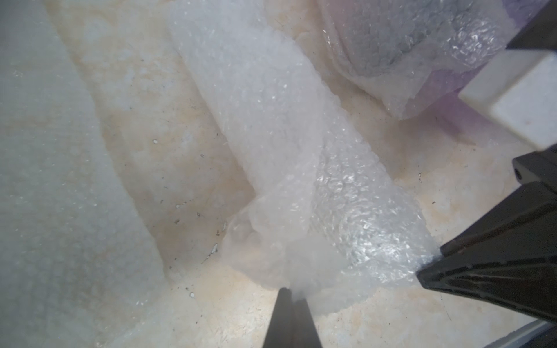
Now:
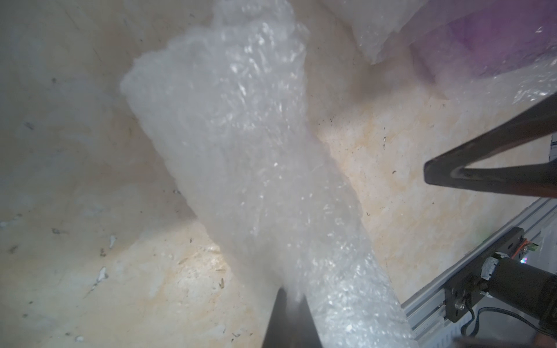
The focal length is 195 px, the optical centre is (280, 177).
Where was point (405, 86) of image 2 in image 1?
[431, 135]
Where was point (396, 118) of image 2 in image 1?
[428, 158]
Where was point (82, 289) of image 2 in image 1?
[202, 257]
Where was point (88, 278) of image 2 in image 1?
[207, 249]
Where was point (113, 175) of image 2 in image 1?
[232, 183]
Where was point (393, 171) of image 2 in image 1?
[433, 202]
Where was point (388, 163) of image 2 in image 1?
[426, 195]
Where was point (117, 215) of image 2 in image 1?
[229, 209]
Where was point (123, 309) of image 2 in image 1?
[221, 280]
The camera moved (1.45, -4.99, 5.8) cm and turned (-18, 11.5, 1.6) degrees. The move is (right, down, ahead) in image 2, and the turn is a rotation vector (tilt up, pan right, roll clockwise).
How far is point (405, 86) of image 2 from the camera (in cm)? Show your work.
In image 1: (431, 135)
Lens distortion: small
With the camera's turn undone = (431, 135) rotated by (18, -11.5, -1.6) degrees = (388, 70)
Parallax in x = 388 − 405 = -17 px
Pixels from centre = 388 − 280 = 108 px
Depth = (focal length × move right − pixels from centre × move ahead) / parallax = (195 × 1.45 − 108 × 5.8) / (-17) = (282.75 − 626.4) / (-17) = -343.65 / (-17) = 20.2 cm
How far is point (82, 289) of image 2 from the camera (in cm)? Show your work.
In image 1: (202, 257)
Lens distortion: small, but non-square pixels can throw off triangulation
Depth ≈ 12.1 cm
